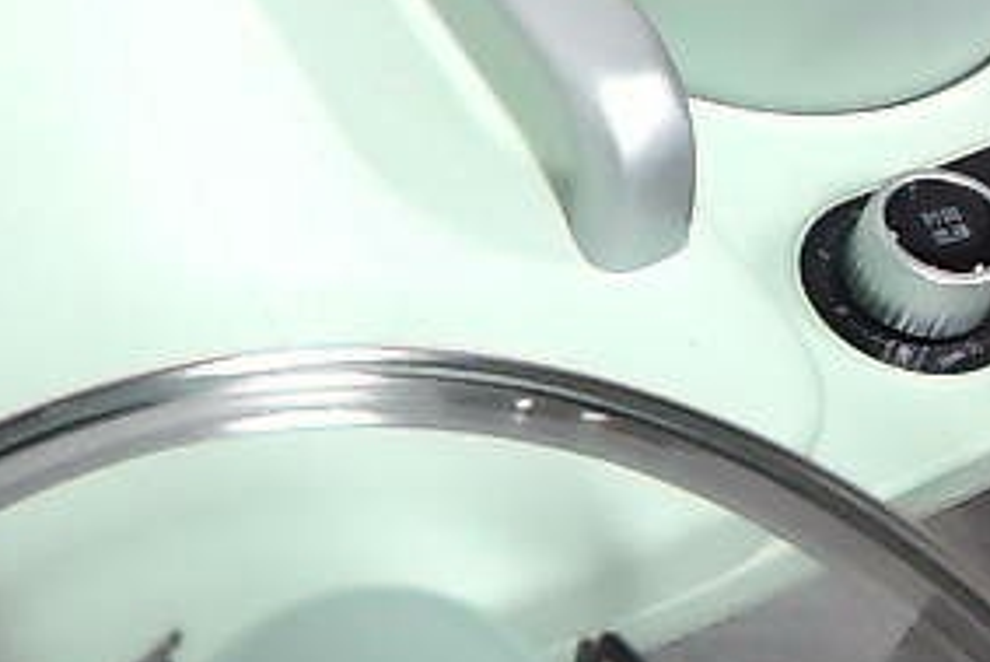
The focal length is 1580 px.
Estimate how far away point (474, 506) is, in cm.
29.9
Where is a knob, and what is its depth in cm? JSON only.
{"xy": [932, 250], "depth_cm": 34.3}
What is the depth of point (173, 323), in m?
0.30
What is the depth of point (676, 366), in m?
0.30
